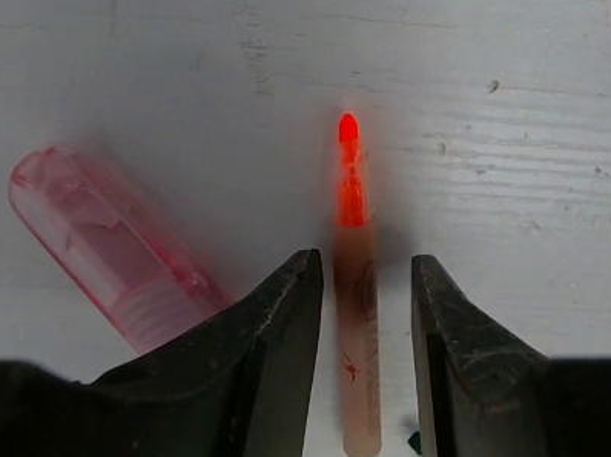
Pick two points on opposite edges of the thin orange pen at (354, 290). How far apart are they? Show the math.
Real span ≈ 1.1 cm
Opposite edges: (335, 291), (377, 290)
Span in the image = √((377 - 335)² + (291 - 290)²) = 42 px
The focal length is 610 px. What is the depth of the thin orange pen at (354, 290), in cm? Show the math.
Depth = focal length × real span / span in the image = 610 × 1.1 / 42 = 16.0 cm
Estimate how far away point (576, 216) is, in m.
0.157
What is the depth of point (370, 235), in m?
0.152
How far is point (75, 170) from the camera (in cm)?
13.2
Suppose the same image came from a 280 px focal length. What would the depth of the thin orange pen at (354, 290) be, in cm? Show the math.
Depth = focal length × real span / span in the image = 280 × 1.1 / 42 = 7.3 cm
